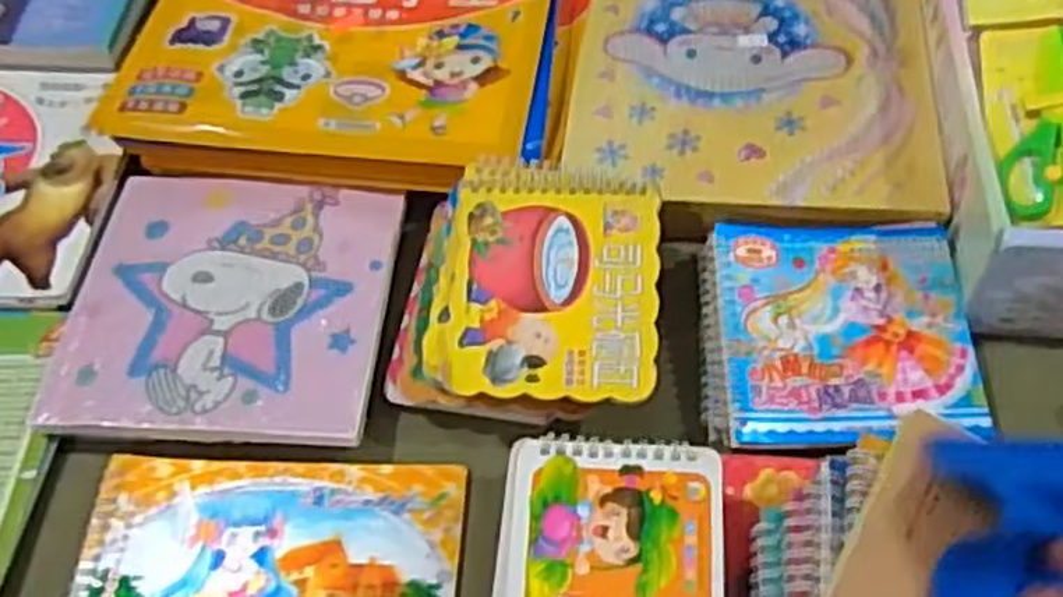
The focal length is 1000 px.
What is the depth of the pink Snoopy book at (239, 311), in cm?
64.2
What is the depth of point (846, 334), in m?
0.585
